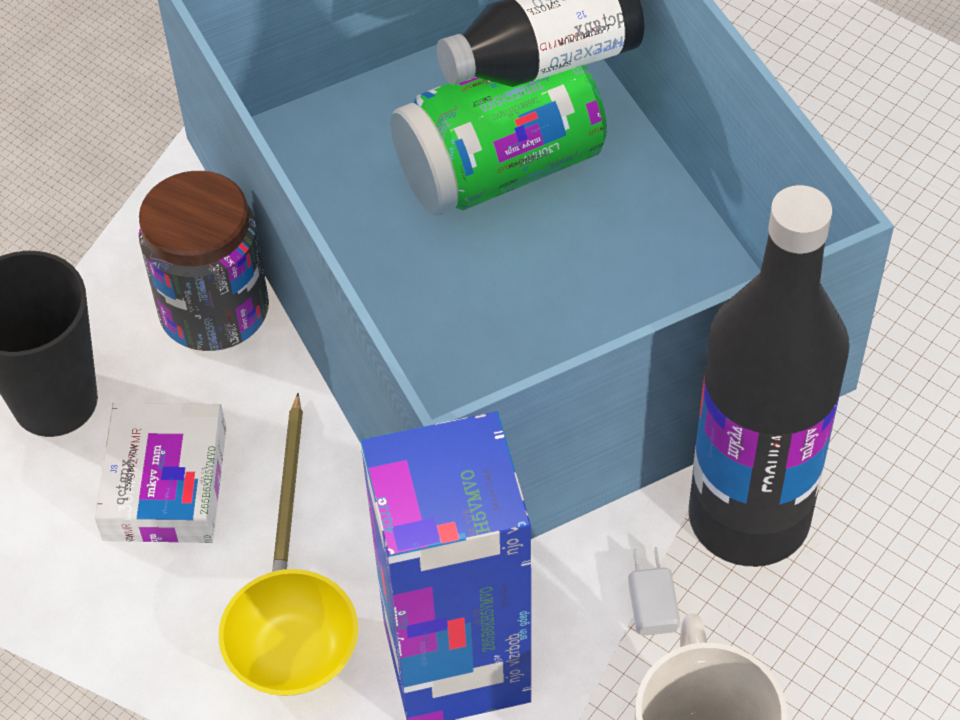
[INFO] depth of the bowl at (288, 632): 4.1 feet.
[INFO] point (835, 688) range from camera: 4.0 feet.
[INFO] range to point (422, 57): 4.9 feet.
[INFO] lens-to-cup at (53, 370) distance: 4.1 feet.
[INFO] the charger at (653, 599) camera range: 4.0 feet.
[INFO] viewer distance to the jar at (495, 136): 4.5 feet.
[INFO] line length the bowl at (288, 632) to the cup at (53, 370): 0.7 feet.
[INFO] distance camera to point (591, 0): 4.4 feet.
